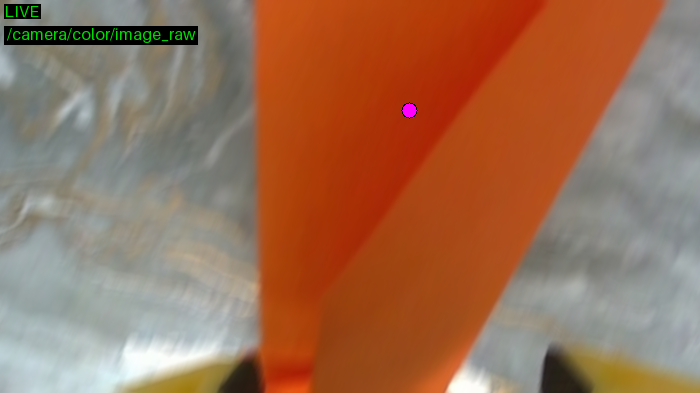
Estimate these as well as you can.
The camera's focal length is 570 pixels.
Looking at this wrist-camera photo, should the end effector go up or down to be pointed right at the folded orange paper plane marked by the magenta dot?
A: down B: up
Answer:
B
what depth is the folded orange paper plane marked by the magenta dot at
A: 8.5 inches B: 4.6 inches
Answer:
B
